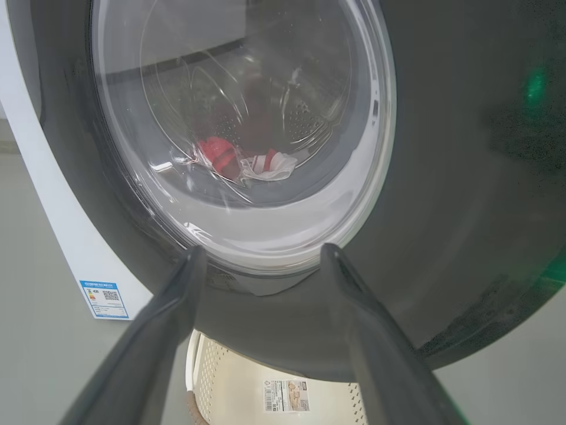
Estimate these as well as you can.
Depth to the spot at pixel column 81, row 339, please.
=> Around 55.6 centimetres.
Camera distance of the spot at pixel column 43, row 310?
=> 60.1 centimetres, roughly.
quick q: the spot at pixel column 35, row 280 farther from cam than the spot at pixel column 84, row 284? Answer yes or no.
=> Yes.
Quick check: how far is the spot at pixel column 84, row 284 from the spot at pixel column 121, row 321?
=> Estimated: 13.9 centimetres.
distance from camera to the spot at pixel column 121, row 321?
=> 60.2 centimetres.
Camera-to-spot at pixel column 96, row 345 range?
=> 55.1 centimetres.
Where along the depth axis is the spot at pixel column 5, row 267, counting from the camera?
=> Approximately 69.1 centimetres.
